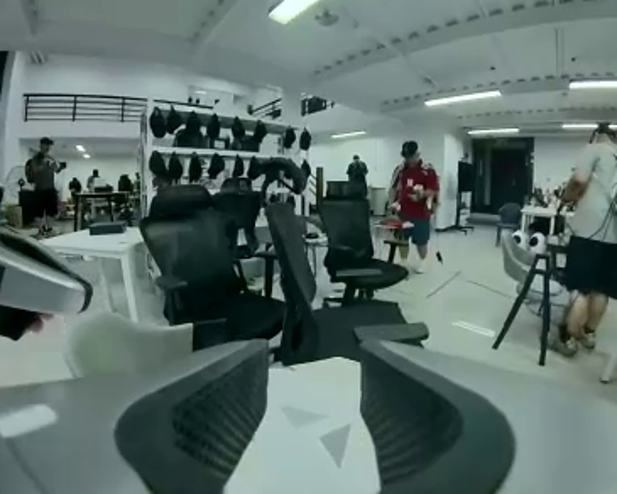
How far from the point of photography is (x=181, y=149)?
88.06 inches

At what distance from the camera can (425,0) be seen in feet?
5.38

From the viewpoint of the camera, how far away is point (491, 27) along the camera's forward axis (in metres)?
1.68

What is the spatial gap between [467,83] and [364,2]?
2.73 metres

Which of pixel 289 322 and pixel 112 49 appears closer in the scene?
pixel 289 322

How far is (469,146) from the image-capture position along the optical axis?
4918mm

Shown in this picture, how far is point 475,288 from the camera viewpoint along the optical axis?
8.504 ft

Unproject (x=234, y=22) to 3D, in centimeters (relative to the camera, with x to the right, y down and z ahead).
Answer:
(-83.6, -243.9, 212.0)

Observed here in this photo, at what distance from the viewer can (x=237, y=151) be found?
102.72 inches

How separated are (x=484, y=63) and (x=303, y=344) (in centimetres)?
419.6

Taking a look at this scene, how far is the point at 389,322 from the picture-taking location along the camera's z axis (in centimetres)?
120.3

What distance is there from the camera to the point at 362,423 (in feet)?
1.23

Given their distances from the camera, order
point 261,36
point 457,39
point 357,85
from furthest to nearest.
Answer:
point 357,85 > point 261,36 > point 457,39

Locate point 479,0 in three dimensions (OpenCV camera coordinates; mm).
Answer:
(1642, -2262, 1471)

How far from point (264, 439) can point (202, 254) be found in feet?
4.14

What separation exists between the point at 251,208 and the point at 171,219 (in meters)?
1.03

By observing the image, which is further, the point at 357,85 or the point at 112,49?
the point at 357,85

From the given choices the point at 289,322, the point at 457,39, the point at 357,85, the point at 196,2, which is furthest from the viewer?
the point at 357,85

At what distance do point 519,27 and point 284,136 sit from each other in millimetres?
2890

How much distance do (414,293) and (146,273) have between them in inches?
126.71

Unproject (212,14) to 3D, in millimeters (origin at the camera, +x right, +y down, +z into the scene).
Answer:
(-1020, -2378, 1913)

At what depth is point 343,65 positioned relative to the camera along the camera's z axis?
3115 mm

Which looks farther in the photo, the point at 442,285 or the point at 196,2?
the point at 442,285
